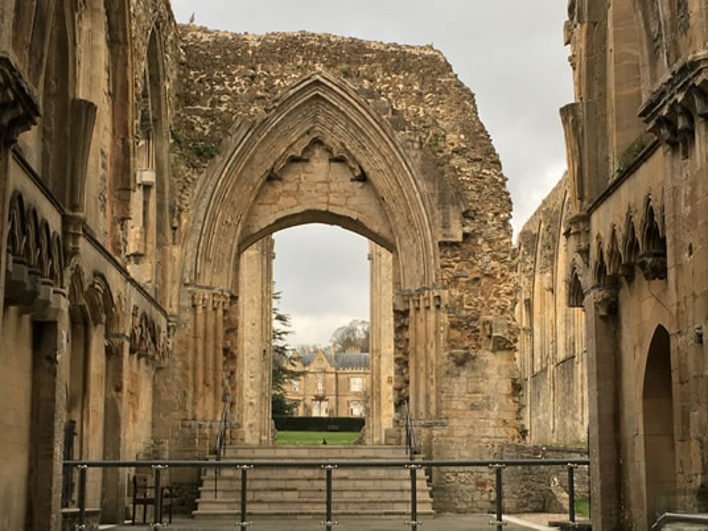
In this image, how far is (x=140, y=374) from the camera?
17970 mm

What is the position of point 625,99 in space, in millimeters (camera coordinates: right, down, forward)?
(2586, -1580, 11696)

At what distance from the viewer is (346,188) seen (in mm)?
21252

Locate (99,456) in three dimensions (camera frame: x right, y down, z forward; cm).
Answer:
(-305, 229, 1459)

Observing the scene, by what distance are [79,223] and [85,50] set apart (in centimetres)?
296

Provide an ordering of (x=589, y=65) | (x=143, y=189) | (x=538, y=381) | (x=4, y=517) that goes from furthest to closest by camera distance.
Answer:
(x=538, y=381) → (x=143, y=189) → (x=589, y=65) → (x=4, y=517)

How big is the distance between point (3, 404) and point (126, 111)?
6.12m

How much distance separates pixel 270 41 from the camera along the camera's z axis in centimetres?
2143

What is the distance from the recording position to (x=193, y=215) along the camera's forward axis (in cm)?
2036

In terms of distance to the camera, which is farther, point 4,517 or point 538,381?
point 538,381

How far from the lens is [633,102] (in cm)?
1165

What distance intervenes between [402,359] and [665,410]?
11.0 meters

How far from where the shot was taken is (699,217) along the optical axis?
26.1 feet

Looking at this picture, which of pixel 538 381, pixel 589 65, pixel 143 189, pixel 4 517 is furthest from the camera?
pixel 538 381

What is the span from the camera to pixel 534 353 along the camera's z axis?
146 ft

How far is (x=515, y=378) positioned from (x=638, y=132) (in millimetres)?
9266

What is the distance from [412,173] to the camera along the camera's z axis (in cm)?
2071

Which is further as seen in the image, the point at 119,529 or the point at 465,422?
the point at 465,422

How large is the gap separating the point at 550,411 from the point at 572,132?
28.6m

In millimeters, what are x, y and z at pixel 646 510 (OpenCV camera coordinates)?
(2514, 2106, 10554)

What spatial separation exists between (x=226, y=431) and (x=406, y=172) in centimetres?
530

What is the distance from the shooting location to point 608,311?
37.9 feet
